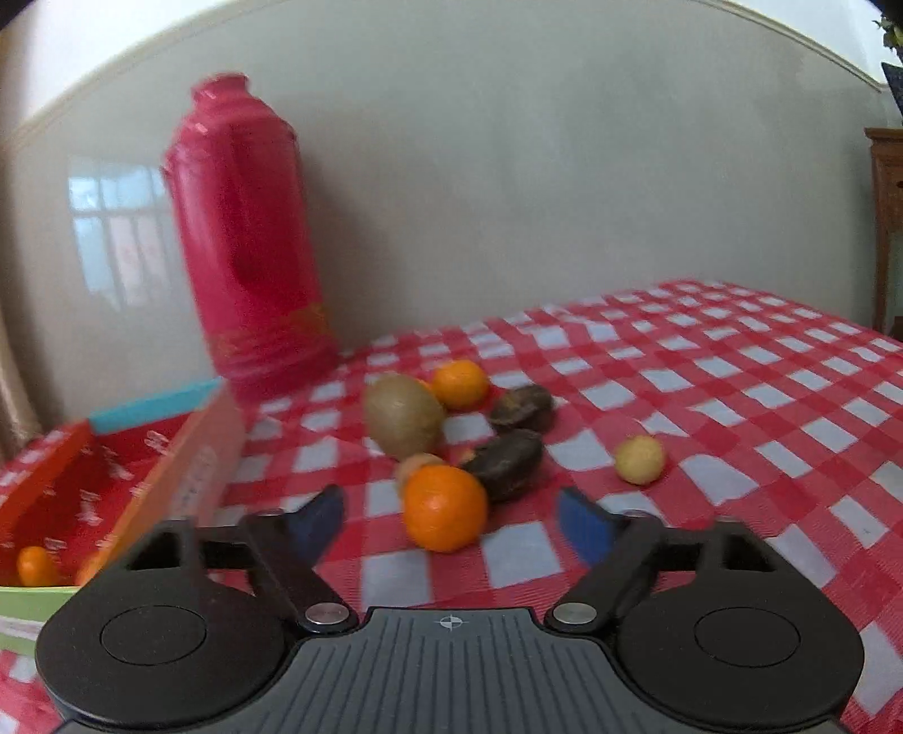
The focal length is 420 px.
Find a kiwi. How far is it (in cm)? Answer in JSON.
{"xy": [402, 415], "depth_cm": 24.1}
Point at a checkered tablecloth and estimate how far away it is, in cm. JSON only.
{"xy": [734, 362], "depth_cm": 30.5}
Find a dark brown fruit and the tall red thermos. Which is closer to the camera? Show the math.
Dark brown fruit: pixel (505, 463), depth ≈ 19.6 cm
Tall red thermos: pixel (249, 237), depth ≈ 34.0 cm
Depths: 19.6 < 34.0
Closer: dark brown fruit
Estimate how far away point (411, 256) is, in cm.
52.2
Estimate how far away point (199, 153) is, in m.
0.299
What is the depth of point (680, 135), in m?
0.496
